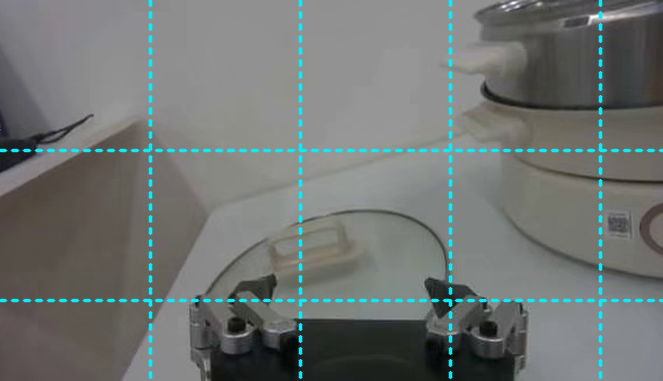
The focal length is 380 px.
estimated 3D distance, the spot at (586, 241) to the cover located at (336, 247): 9.1 inches.
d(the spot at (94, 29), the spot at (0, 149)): 10.8 inches.
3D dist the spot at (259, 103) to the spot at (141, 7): 8.9 inches.
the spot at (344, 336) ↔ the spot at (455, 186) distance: 16.1 inches.
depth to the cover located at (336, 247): 16.1 inches.
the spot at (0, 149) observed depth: 16.4 inches.
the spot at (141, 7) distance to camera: 23.0 inches.
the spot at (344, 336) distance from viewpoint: 6.1 inches.
